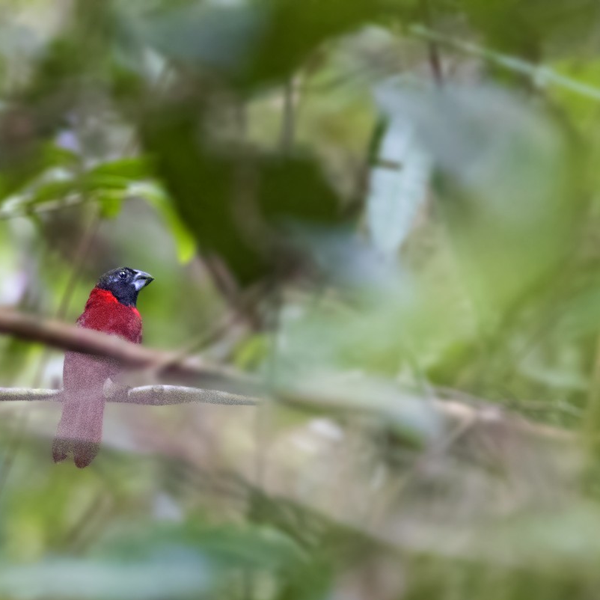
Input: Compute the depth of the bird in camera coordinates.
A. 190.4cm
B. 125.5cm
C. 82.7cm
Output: C.
